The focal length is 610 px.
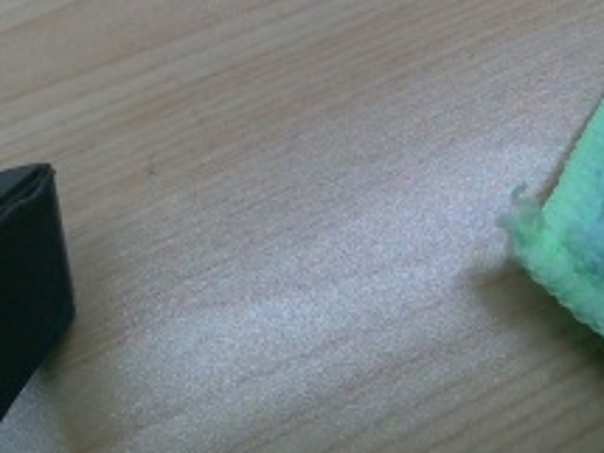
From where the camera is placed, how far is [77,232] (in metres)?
0.101

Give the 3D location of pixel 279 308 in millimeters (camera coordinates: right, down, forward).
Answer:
(-3, 13, 96)

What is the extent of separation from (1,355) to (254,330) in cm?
3.5

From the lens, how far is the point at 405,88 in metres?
0.109

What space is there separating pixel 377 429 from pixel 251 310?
2.6 cm

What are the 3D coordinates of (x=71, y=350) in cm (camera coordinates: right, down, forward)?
(-3.5, 1.9, 9.4)

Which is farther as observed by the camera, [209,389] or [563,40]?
[563,40]

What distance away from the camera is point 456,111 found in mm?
107

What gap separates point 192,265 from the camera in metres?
0.098

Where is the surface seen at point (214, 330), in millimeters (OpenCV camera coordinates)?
(-13, 16, 95)

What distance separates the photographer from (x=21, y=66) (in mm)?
112

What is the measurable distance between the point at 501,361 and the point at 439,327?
1.0 cm

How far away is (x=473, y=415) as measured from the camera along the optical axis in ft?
0.293

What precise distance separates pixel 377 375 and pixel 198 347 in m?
0.027

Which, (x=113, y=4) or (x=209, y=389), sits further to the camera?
(x=113, y=4)

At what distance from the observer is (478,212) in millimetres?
101

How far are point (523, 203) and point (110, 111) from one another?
73 millimetres

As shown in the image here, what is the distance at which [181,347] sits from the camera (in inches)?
3.69

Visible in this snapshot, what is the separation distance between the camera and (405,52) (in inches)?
4.41
